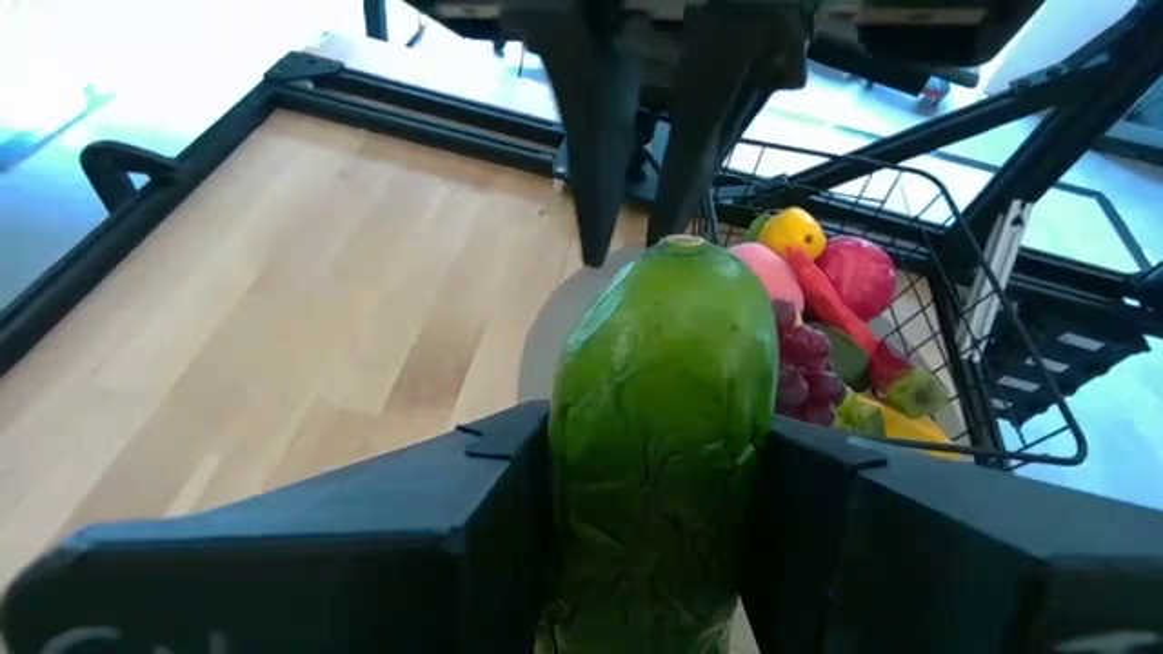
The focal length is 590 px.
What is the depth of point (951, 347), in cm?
56.3
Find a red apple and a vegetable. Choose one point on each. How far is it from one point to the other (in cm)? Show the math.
Red apple: pixel (854, 262), depth ≈ 49.8 cm
Vegetable: pixel (664, 384), depth ≈ 8.3 cm
Offset in the image plane ≈ 22.8 cm
Depth offset = 49.8 - 8.3 = 41.5 cm
Distance = √(offset in the image plane² + depth offset²) = √(22.8² + 41.5²) = 47.4 cm
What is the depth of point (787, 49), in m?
0.17
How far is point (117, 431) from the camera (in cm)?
38.7
